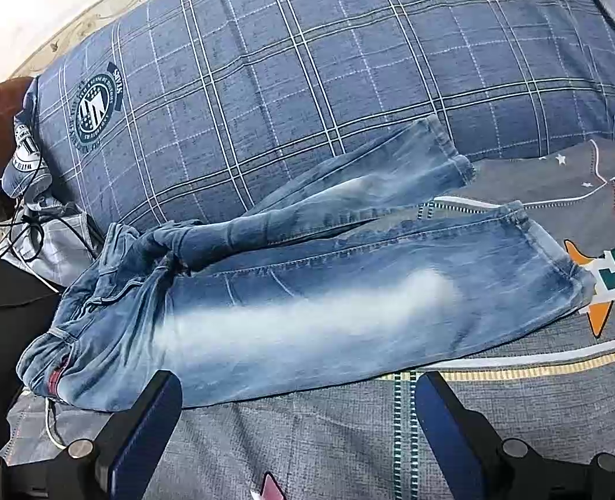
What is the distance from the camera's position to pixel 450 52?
41.2cm

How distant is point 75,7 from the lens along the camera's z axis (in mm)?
649

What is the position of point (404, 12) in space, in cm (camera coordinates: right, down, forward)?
(13.9, -33.8, 41.1)

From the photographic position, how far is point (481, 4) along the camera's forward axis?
38.2 centimetres

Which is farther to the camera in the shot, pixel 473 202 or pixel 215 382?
pixel 473 202

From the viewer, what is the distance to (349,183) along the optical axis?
0.425 metres

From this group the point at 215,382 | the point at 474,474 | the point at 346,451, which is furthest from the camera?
the point at 215,382

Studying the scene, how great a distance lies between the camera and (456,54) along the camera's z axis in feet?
1.350

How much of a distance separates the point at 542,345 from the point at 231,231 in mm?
316

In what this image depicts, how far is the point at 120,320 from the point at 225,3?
481 mm

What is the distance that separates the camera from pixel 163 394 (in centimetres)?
9.5

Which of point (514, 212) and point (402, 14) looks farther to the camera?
point (402, 14)

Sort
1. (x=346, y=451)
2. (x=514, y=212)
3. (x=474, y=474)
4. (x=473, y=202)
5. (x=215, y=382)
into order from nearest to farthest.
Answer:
(x=474, y=474)
(x=346, y=451)
(x=215, y=382)
(x=514, y=212)
(x=473, y=202)

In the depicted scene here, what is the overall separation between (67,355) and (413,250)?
1.156 feet

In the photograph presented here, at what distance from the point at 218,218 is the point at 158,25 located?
0.356m

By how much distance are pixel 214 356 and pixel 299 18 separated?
1.505ft

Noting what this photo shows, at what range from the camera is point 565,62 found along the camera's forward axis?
373 mm

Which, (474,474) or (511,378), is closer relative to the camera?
(474,474)

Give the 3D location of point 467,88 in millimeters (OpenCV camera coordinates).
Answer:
(219, -225, 419)

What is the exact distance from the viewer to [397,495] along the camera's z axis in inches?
6.02

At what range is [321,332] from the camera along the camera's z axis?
0.861 ft

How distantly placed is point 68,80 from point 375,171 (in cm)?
60.2

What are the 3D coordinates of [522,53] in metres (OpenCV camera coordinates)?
(0.307, -0.287, 0.387)
